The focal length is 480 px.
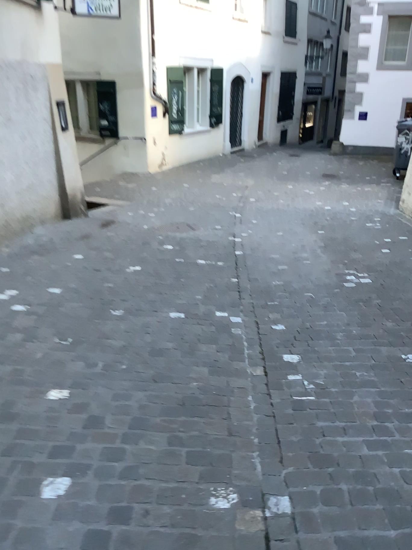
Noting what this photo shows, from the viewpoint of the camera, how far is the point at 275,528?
1623 mm

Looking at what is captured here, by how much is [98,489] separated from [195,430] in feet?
1.72

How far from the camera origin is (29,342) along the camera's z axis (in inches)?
115

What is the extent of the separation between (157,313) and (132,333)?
16.5 inches

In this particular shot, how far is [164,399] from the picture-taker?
7.87 ft

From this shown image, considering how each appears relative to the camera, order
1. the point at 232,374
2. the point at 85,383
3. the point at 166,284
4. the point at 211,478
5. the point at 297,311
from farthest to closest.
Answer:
the point at 166,284 > the point at 297,311 > the point at 232,374 > the point at 85,383 > the point at 211,478

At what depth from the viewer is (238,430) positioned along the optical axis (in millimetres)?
2161

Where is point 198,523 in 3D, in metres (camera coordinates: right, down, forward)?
(-0.03, 0.83, 1.63)

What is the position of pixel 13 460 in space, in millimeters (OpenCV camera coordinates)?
(-749, 719, 1879)

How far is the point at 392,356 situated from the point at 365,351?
0.16m

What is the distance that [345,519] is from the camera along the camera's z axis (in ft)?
5.44

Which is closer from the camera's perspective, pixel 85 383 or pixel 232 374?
pixel 85 383

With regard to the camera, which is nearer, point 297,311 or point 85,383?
point 85,383

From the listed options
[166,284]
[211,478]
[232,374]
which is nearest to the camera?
[211,478]

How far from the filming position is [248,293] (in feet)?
13.4

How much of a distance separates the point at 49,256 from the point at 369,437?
12.4 feet

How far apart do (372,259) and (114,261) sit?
2657 millimetres

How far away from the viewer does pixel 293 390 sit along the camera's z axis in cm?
252

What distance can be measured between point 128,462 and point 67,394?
0.61 meters

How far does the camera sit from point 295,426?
2.20 meters

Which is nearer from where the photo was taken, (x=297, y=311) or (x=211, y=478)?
(x=211, y=478)

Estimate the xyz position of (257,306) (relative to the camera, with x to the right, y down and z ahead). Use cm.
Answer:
(40, 25, 377)

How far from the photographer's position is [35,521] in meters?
1.60
